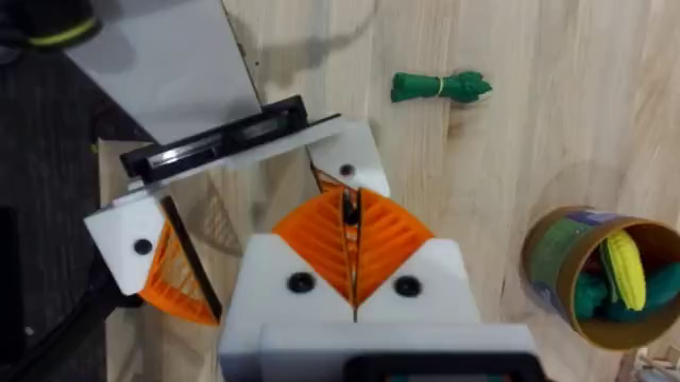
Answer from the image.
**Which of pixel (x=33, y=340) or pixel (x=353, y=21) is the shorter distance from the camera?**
pixel (x=353, y=21)

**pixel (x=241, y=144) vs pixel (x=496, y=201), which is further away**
pixel (x=496, y=201)

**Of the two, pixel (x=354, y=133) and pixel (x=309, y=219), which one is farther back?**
pixel (x=354, y=133)

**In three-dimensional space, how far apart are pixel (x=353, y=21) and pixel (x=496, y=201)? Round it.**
26 cm

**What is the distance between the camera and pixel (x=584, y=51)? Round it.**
44 cm

